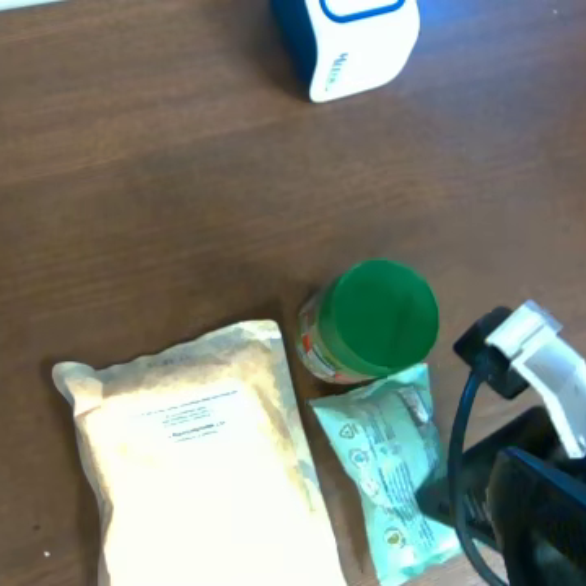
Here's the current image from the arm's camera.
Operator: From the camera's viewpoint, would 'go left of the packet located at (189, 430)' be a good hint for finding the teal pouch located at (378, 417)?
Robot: no
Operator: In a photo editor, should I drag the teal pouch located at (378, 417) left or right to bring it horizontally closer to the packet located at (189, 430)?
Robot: left
